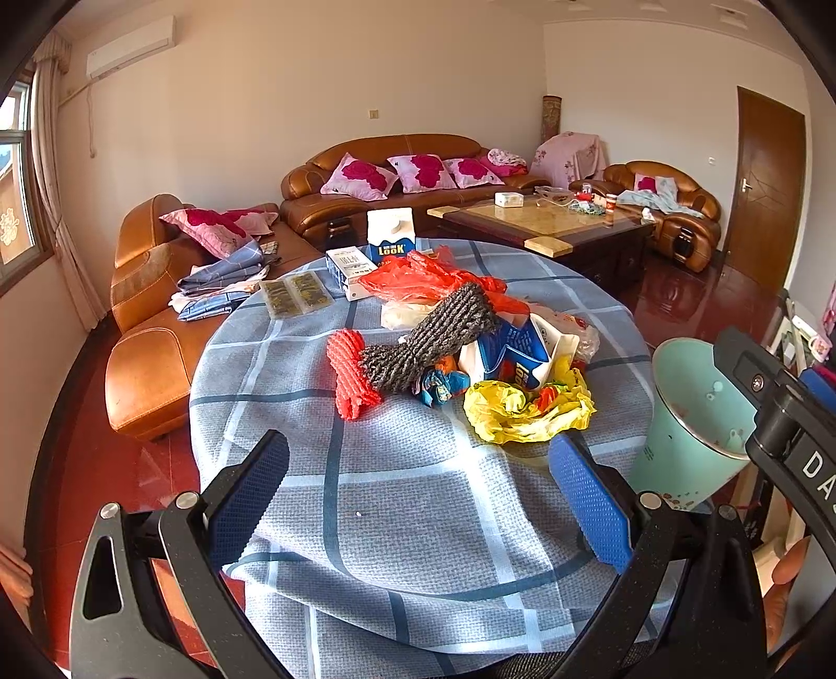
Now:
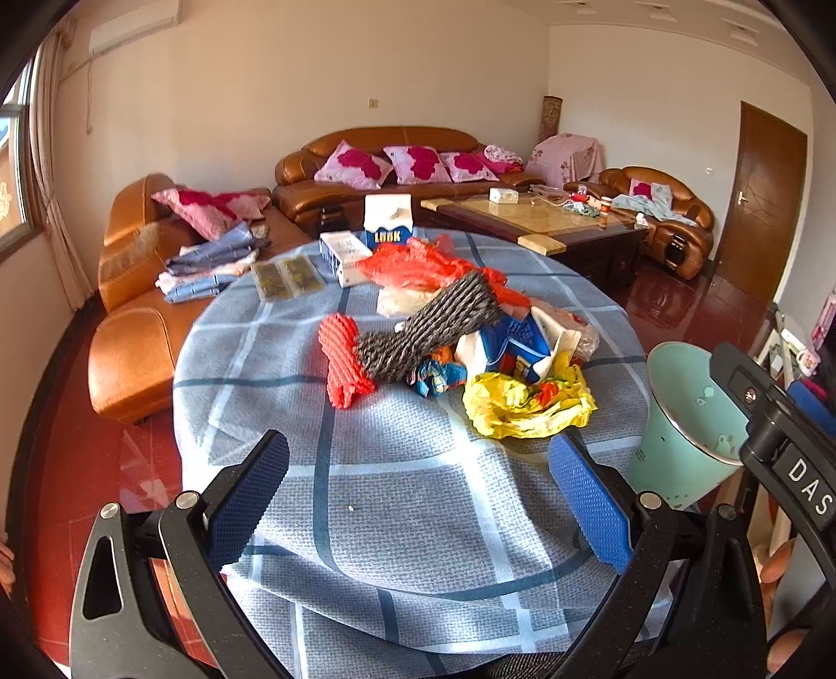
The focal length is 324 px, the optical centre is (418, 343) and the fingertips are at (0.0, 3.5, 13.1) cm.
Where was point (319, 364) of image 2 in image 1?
[327, 378]
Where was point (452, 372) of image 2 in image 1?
[456, 380]
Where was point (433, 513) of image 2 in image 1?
[437, 517]
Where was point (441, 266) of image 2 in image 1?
[440, 278]
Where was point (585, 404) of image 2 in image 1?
[584, 407]
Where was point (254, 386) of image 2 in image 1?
[267, 402]
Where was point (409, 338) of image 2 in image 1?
[411, 350]
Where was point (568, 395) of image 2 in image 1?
[568, 399]
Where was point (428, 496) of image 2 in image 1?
[432, 501]
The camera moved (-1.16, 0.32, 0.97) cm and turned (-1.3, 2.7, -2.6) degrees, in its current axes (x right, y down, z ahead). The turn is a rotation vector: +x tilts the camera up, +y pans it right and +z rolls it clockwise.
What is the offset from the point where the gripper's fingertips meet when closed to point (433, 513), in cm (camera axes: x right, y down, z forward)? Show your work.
In image 1: (437, 517)
Lens distortion: significant, but it mostly cancels in the depth
Without the rotation = (437, 517) rotated by (1.3, -2.7, 2.6) degrees = (414, 508)
Disparity in x = 414 - 433 = -19 px
Pixels from centre = 414 - 418 = -4 px
Depth = (focal length · move right - pixels from centre · move ahead) / disparity = (324 · (-1.16) - (-4) · 0.97) / (-19) = (-375.84 - (-3.88)) / (-19) = -371.96 / (-19) = 19.6 cm
Right of the camera ≈ 1.0 cm
Down from the camera ≈ 11.4 cm
Offset = (right, down, depth) - fingertips = (1.0, 11.4, 19.6) - (0.0, 3.5, 13.1) = (1.0, 7.9, 6.5) cm
Between the fingers? no
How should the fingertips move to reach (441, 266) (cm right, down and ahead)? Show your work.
In image 1: (440, 278)
Lens distortion: small
Without the rotation = (440, 278) rotated by (1.3, -2.7, 2.6) degrees = (428, 271)
Disparity in x = 428 - 441 = -13 px
Pixels from centre = 428 - 418 = 10 px
Depth = (focal length · move right - pixels from centre · move ahead) / disparity = (324 · (-1.16) - 10 · 0.97) / (-13) = (-375.84 - 9.7) / (-13) = -385.54 / (-13) = 29.7 cm
Right of the camera = (x - centre x) · depth / focal length = (441 - 418) · 29.7 / 324 = 2.1 cm
Down from the camera = (y - centre y) · depth / focal length = (266 - 343) · 29.7 / 324 = -7.1 cm
Offset = (right, down, depth) - fingertips = (2.1, -7.1, 29.7) - (0.0, 3.5, 13.1) = (2.1, -10.6, 16.6) cm
Between the fingers? no
